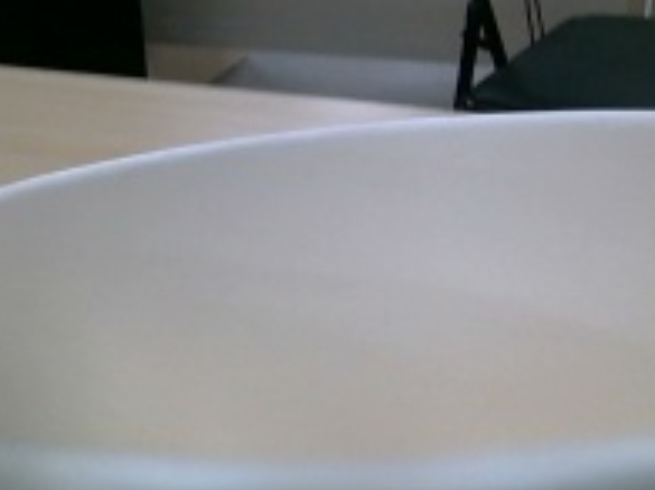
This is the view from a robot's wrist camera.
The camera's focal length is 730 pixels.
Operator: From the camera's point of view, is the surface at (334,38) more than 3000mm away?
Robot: No
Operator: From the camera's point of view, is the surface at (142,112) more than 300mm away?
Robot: Yes
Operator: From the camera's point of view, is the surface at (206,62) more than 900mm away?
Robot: Yes
